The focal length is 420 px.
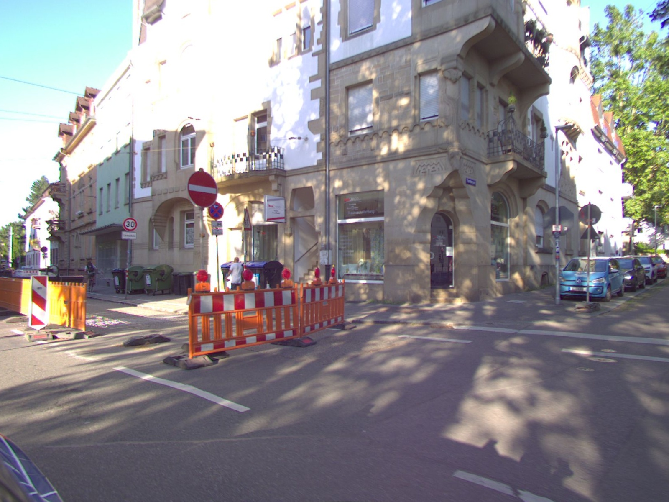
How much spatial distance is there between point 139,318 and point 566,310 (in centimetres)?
1384

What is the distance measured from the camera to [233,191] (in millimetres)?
18593

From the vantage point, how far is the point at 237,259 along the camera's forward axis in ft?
63.0

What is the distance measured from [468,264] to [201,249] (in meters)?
12.5

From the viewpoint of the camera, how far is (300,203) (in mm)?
17269

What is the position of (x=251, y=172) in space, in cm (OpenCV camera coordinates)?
(-355, -324, 1797)

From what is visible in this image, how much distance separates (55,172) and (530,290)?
46.9 meters

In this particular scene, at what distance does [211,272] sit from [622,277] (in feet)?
54.8

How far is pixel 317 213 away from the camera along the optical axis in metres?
15.7

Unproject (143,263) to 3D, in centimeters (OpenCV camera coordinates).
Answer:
(-1058, 69, 2344)

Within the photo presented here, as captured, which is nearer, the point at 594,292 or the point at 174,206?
the point at 594,292

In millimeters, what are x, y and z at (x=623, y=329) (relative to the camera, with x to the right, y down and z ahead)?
(6172, 1614, 8749)

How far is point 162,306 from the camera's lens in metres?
18.6

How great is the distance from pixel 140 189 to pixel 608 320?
2301 centimetres

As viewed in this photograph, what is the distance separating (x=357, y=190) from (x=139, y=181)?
49.4 ft

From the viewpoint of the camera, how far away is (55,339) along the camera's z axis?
1000 centimetres

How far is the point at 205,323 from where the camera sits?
12.7 meters

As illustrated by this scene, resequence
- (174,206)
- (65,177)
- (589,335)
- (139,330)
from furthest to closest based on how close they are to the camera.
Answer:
(65,177) > (174,206) > (139,330) > (589,335)

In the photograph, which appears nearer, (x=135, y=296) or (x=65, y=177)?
(x=135, y=296)

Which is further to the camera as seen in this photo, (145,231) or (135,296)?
(145,231)

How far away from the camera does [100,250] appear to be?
29826 mm

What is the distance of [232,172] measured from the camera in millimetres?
18926

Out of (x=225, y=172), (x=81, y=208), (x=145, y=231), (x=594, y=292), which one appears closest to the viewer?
(x=594, y=292)
